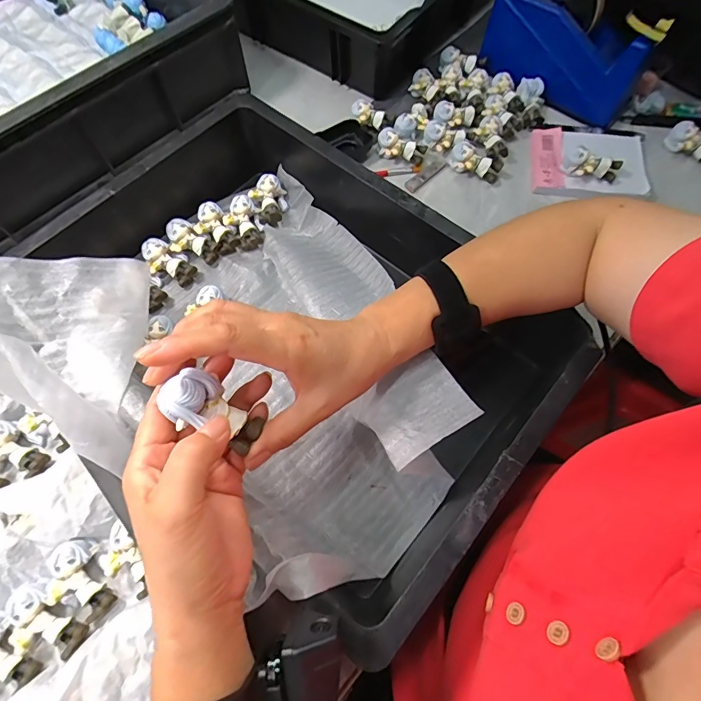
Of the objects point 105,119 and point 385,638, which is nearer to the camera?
point 385,638

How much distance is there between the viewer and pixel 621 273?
11.82 inches

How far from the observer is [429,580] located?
26.7 centimetres

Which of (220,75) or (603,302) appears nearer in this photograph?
(603,302)

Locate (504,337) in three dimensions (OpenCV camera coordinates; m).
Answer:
(0.159, -0.013, 0.429)

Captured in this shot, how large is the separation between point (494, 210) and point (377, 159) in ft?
0.54

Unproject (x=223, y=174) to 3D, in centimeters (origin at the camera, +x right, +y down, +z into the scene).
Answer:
(-15.4, -21.2, 50.3)

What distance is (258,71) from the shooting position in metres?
0.60

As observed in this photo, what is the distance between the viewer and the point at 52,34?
0.56m

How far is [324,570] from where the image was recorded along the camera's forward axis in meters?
0.27

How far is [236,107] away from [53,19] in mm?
377

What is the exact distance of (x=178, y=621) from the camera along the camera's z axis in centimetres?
19.0

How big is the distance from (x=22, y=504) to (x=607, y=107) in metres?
0.75

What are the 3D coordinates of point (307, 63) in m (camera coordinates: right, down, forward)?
(-0.063, -0.416, 0.602)

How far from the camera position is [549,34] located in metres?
0.50

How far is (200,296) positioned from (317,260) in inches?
5.03

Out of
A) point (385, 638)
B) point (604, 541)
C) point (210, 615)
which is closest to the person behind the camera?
point (210, 615)

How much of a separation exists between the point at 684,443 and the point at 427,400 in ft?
0.48

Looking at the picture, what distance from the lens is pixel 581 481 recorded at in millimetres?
244

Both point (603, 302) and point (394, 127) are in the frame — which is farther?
point (394, 127)

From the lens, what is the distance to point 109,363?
1.073ft

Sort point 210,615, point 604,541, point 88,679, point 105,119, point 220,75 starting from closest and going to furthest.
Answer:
point 210,615
point 604,541
point 88,679
point 105,119
point 220,75

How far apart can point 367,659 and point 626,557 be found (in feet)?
0.51
